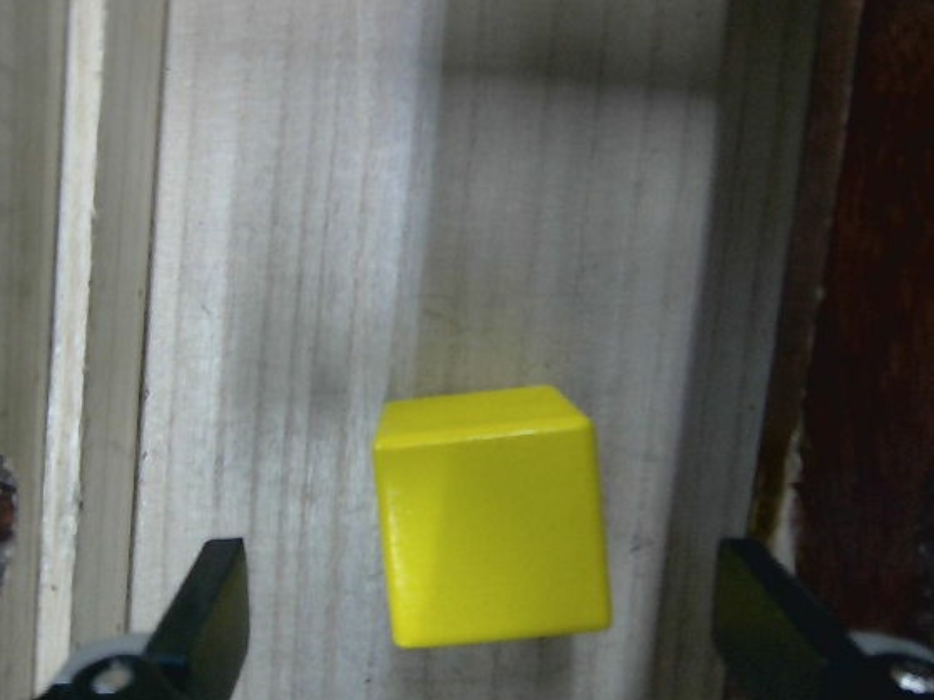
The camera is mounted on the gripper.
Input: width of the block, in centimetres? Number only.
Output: 4.9
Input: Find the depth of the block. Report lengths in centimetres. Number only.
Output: 17.1
